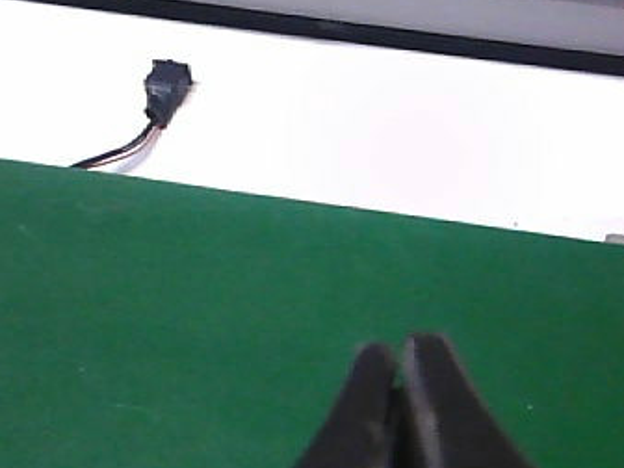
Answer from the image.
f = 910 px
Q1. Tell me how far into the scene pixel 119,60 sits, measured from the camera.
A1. Looks like 0.531 meters.

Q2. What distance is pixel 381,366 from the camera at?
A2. Maybe 0.105 meters.

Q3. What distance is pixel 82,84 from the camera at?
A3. Looks like 0.520 meters.

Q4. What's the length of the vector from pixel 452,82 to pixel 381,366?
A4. My estimate is 0.420 meters.

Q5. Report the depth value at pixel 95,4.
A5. About 0.561 meters.

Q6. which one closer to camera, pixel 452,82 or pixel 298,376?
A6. Pixel 298,376 is the nearer one.

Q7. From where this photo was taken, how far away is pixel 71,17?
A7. It's roughly 0.555 meters from the lens.

